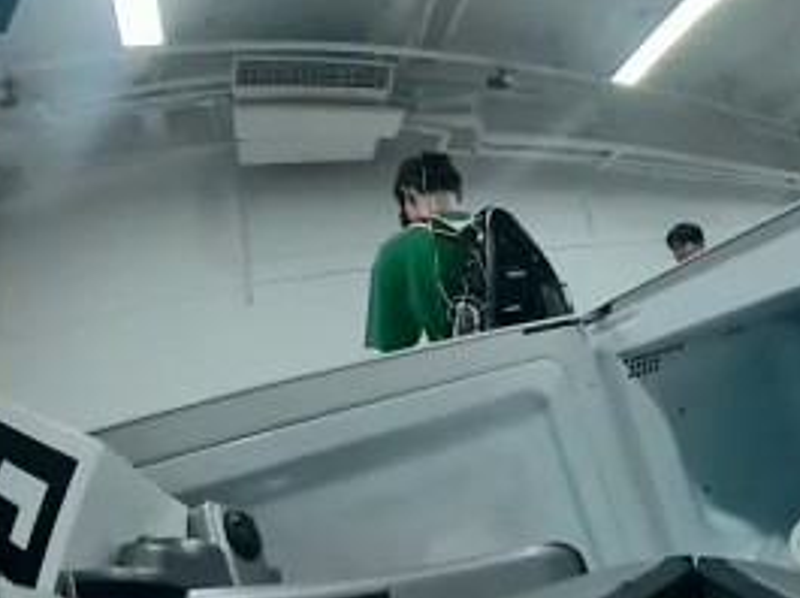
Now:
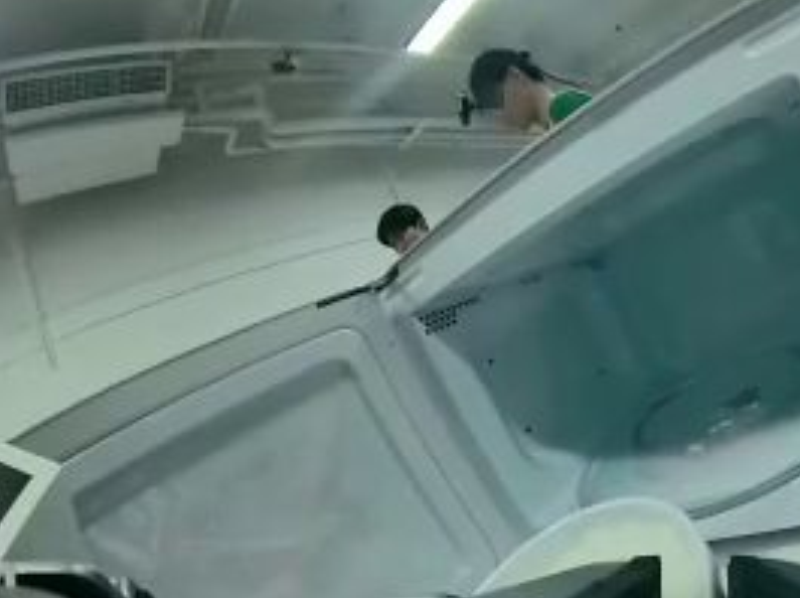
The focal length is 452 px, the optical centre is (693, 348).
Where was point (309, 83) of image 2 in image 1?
[520, 100]
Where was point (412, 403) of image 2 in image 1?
[602, 447]
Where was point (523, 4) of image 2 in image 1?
[724, 43]
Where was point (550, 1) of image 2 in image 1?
[750, 42]
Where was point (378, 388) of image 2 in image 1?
[569, 424]
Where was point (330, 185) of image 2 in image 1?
[530, 193]
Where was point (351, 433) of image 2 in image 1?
[534, 464]
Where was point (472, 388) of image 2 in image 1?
[665, 440]
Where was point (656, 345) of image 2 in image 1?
out of view
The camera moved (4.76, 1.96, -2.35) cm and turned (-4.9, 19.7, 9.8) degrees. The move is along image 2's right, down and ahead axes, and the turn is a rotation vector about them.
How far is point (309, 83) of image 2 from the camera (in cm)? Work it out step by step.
In image 1: (520, 100)
Lens distortion: too large to triangulate
Depth by eye ≈ 227.0 cm
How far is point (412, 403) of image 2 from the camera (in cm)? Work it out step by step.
In image 1: (602, 447)
Lens distortion: too large to triangulate
Depth by eye ≈ 27.0 cm
